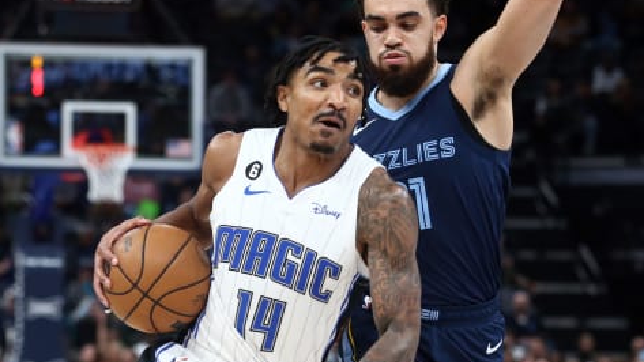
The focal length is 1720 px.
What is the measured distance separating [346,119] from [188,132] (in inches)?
360

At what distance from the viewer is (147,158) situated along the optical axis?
14.5m

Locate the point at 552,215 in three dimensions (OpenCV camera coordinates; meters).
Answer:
(2.84, 0.43, 21.26)

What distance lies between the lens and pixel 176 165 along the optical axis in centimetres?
1446

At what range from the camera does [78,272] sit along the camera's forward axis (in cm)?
1735

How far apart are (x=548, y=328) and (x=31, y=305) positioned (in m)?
7.18

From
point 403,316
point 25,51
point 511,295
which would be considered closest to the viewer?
point 403,316

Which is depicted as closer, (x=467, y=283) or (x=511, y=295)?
(x=467, y=283)

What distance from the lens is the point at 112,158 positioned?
14429mm

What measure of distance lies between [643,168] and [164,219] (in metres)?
14.8

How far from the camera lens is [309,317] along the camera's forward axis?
18.2 feet

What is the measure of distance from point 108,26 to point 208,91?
557 centimetres

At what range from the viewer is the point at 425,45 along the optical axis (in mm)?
6001

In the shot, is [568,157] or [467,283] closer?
[467,283]

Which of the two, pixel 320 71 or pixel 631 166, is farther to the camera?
pixel 631 166

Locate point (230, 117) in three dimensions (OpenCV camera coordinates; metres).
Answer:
(-1.03, -0.72, 19.51)

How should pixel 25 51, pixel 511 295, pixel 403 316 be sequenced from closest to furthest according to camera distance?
pixel 403 316 → pixel 25 51 → pixel 511 295

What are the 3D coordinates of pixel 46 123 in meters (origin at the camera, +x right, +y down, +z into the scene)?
(-2.32, -0.49, 14.50)

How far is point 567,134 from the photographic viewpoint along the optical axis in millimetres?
20954

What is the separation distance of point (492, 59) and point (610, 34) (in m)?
16.6

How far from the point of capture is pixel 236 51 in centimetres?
2167

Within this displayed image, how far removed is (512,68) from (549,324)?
14.2 meters

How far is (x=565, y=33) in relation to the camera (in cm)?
2232
